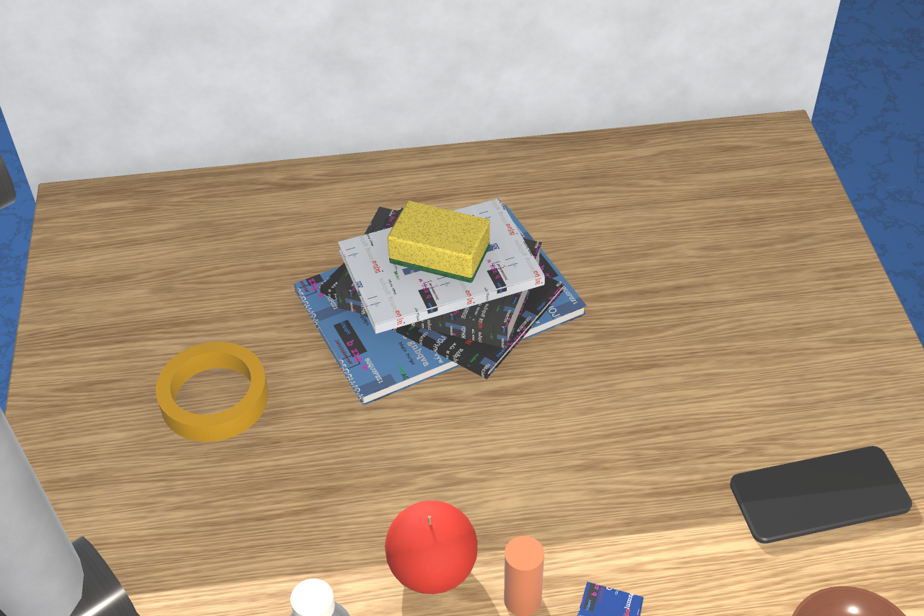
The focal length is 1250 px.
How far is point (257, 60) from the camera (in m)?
1.326
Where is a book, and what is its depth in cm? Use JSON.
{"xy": [432, 293], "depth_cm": 119.6}
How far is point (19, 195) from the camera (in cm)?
274.0
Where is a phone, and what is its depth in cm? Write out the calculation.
Location: (819, 494)
Edges: (741, 510), (898, 476)
Span in the image = √((898 − 741)² + (510 − 476)²) = 161 px
True span ≈ 14.8 cm
Distance = focal length × true span / span in the image = 1250 × 14.8 / 161 = 114.9 cm
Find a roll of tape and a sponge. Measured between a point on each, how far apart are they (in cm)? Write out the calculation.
Roll of tape: pixel (221, 420), depth ≈ 114.9 cm
Sponge: pixel (439, 241), depth ≈ 119.1 cm
Gap across the image ≈ 26.1 cm
Depth gap = 119.1 − 114.9 = 4.2 cm
Straight-line distance = √(gap across the image² + depth gap²) = √(26.1² + 4.2²) = 26.4 cm
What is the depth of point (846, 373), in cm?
120.6
